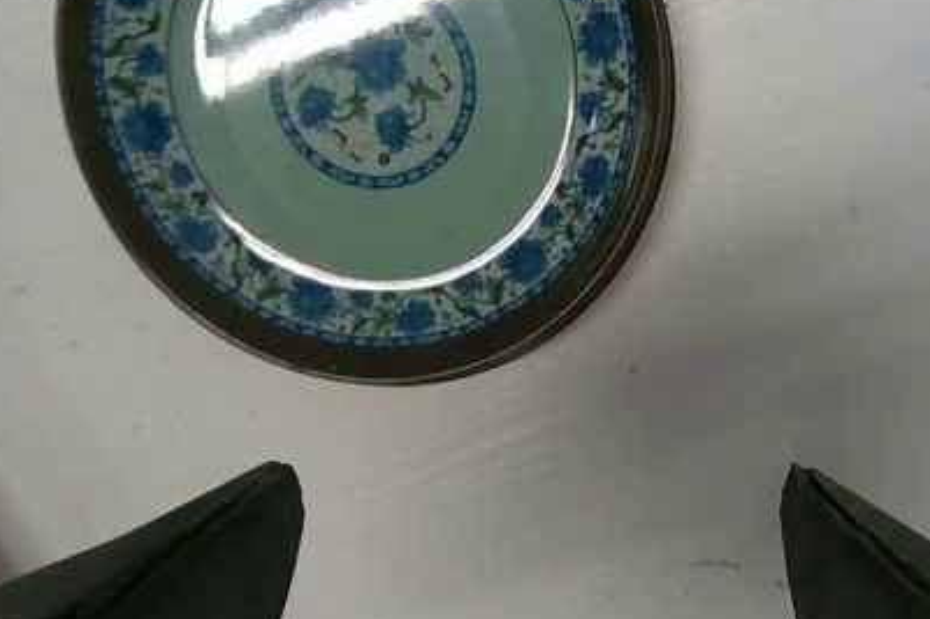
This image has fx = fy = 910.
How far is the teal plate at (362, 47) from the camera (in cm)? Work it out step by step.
Real size ≈ 15.2 cm
Edges: (63, 99), (673, 99)
Size in the image = 673 - 63 = 610 px
Distance from the camera = focal length * real size / size in the image = 910 * 15.2 / 610 = 22.7 cm
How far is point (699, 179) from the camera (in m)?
0.247
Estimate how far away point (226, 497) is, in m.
0.123
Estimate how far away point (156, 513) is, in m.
0.288
